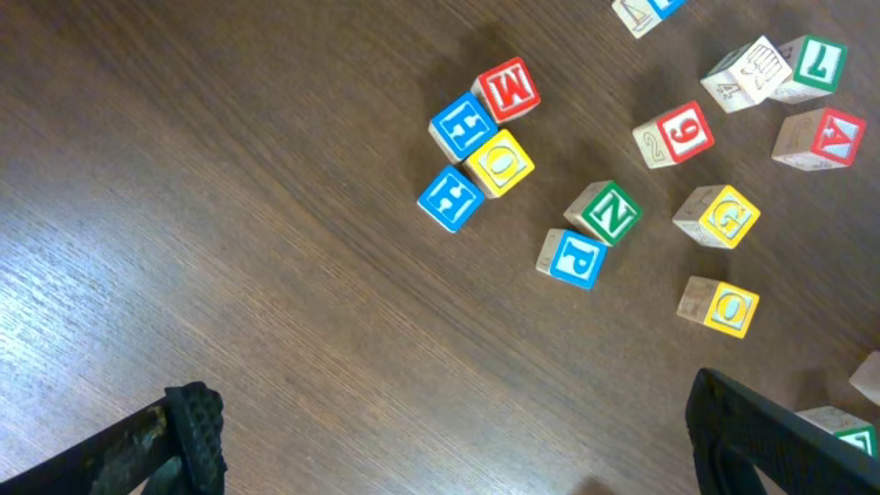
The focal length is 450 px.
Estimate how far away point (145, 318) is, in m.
0.293
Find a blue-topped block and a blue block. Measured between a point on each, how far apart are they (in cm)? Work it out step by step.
Blue-topped block: pixel (462, 128), depth ≈ 26.9 cm
Blue block: pixel (454, 198), depth ≈ 27.1 cm
Gap across the image ≈ 4.2 cm
Depth gap = 27.1 - 26.9 = 0.2 cm
Total distance = sqrt(gap across the image^2 + depth gap^2) = sqrt(4.2^2 + 0.2^2) = 4.2 cm
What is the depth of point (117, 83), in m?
0.281
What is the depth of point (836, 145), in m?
0.285
